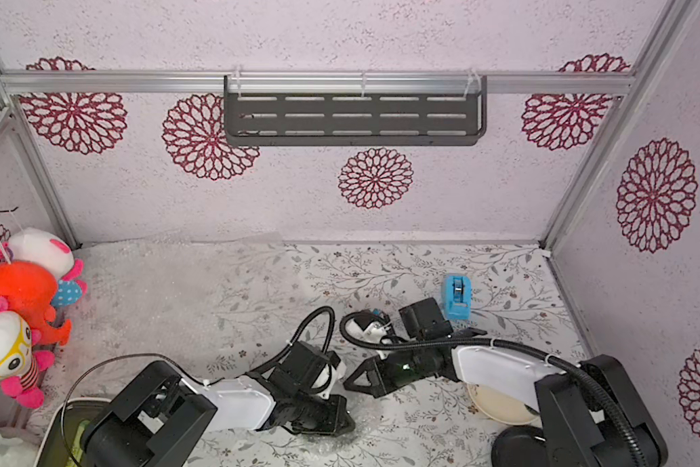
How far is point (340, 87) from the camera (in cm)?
94.7
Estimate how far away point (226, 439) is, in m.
0.929
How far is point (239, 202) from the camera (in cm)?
119.5
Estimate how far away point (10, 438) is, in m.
0.785
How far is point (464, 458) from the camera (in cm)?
90.6
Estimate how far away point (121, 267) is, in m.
1.196
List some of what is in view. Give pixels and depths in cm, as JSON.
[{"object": "white pink plush toy", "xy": [44, 248], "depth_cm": 96.1}, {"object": "red orange plush toy", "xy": [24, 289], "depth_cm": 91.2}]
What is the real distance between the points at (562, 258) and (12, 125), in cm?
127.0
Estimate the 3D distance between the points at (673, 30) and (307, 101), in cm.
63.6
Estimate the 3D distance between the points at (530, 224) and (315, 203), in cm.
54.4
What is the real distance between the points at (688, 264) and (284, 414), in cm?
74.0
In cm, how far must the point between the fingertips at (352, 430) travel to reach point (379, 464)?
7.5
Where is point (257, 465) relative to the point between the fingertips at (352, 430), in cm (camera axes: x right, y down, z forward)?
-17.3, 5.6, -2.7
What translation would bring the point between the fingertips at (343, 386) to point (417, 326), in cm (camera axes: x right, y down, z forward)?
10.5, -11.8, -11.9
